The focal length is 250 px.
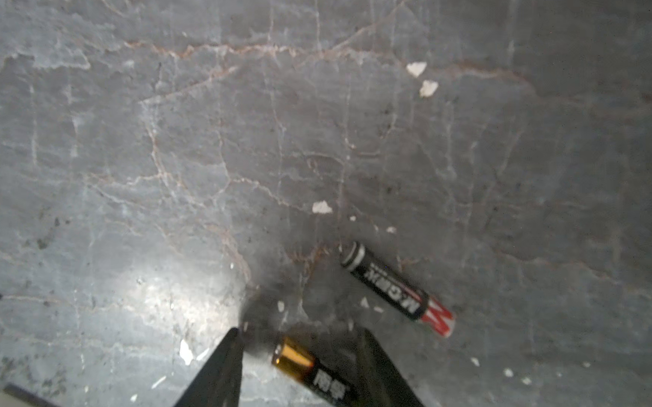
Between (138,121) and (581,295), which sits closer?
(138,121)

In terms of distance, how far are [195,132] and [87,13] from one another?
5.1cm

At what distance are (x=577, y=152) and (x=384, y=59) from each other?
0.072 m

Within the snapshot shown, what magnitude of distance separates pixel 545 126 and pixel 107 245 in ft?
0.527

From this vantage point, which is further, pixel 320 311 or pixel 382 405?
pixel 320 311

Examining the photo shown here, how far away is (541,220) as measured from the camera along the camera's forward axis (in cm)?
9.8

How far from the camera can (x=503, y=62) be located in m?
0.089

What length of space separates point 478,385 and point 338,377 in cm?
5.4

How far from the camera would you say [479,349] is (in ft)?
0.340

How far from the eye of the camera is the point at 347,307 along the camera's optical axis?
0.320 feet

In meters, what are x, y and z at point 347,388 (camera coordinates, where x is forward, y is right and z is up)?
(0.099, 0.008, -0.066)

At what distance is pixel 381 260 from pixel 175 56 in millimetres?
99

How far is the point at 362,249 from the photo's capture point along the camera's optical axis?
0.086m

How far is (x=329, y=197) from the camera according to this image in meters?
0.091

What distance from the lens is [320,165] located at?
89 millimetres

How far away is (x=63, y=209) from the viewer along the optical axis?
8.4 centimetres

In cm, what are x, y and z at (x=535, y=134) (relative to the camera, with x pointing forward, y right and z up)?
(9.3, 7.0, 2.2)

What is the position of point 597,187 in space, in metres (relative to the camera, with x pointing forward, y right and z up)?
(0.097, 0.092, 0.005)

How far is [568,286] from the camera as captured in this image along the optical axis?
0.335ft

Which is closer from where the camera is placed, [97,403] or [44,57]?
[44,57]

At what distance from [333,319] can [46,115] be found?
126 mm
